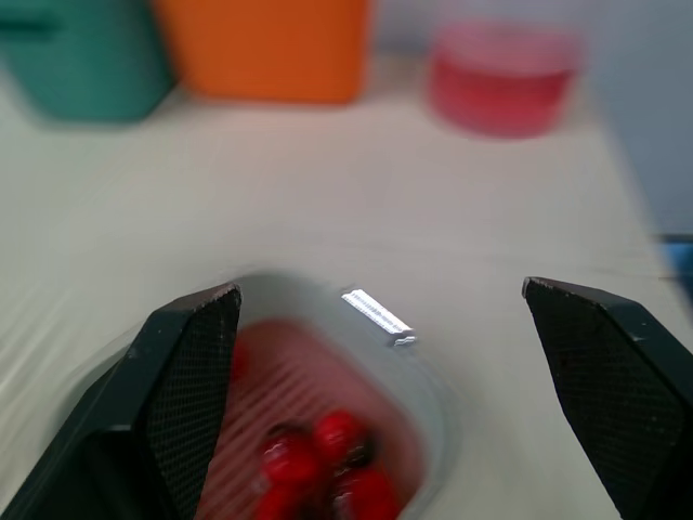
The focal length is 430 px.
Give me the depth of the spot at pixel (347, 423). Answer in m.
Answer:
0.208
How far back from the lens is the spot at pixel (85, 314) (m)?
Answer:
0.300
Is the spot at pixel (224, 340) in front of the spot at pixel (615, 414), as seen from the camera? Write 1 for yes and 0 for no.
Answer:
0
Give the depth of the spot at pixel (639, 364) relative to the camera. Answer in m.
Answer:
0.062
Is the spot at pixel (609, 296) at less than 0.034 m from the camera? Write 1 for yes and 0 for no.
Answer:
0
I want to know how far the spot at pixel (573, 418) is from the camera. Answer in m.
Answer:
0.080
